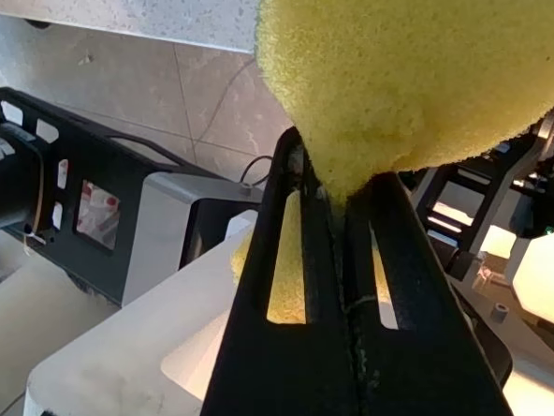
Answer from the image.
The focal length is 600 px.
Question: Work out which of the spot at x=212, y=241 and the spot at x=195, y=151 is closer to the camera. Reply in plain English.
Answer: Of the spot at x=212, y=241 and the spot at x=195, y=151, nearest the camera position is the spot at x=212, y=241.

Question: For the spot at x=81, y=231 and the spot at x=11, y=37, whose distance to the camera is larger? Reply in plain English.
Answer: Out of the spot at x=81, y=231 and the spot at x=11, y=37, the one further from the camera is the spot at x=11, y=37.

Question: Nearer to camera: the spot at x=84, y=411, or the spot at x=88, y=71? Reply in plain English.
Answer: Between the spot at x=84, y=411 and the spot at x=88, y=71, the one that comes first in depth is the spot at x=84, y=411.

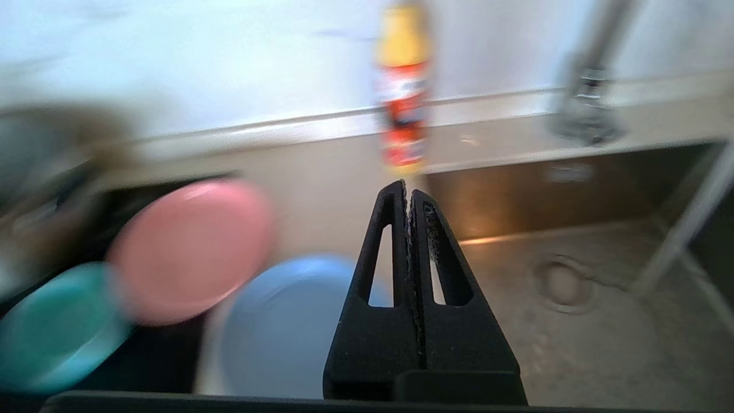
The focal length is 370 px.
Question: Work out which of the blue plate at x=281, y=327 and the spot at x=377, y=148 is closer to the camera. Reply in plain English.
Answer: Of the blue plate at x=281, y=327 and the spot at x=377, y=148, nearest the camera position is the blue plate at x=281, y=327.

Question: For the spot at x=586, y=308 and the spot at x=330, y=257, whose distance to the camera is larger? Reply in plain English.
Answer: Out of the spot at x=586, y=308 and the spot at x=330, y=257, the one further from the camera is the spot at x=586, y=308.

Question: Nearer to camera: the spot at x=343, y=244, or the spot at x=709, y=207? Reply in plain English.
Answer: Between the spot at x=343, y=244 and the spot at x=709, y=207, the one that comes first in depth is the spot at x=343, y=244.

